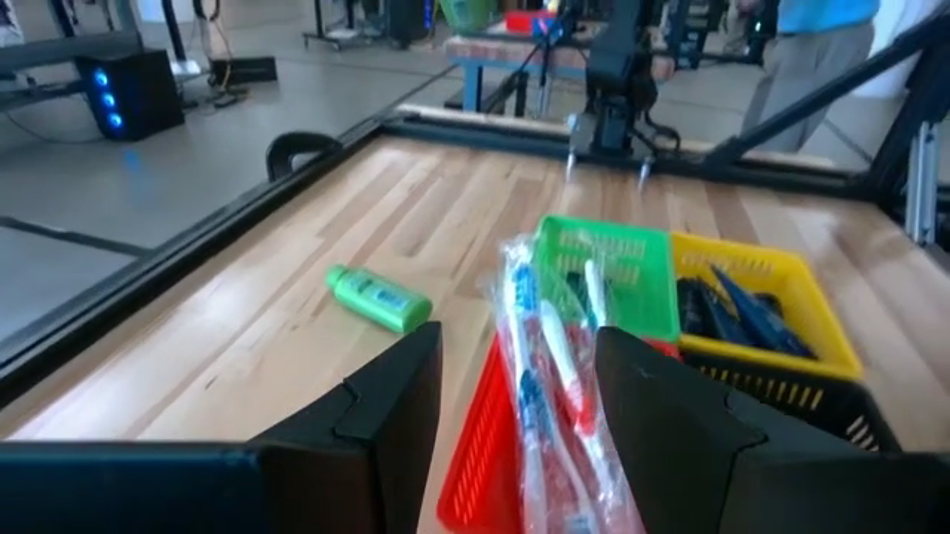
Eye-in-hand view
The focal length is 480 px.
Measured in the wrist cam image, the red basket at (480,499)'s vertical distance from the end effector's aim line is 15.1cm down.
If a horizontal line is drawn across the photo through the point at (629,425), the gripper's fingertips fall above it.
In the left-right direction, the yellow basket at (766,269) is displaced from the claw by 24.1cm to the right.
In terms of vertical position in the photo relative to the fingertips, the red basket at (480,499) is further down.
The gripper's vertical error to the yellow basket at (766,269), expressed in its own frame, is 8.6cm down.
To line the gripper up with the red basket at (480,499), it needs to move 0.9cm to the left.
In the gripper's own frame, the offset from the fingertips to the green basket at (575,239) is 8.0cm to the right, 7.2cm down and 34.2cm forward.
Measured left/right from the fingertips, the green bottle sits 10.1cm to the left.
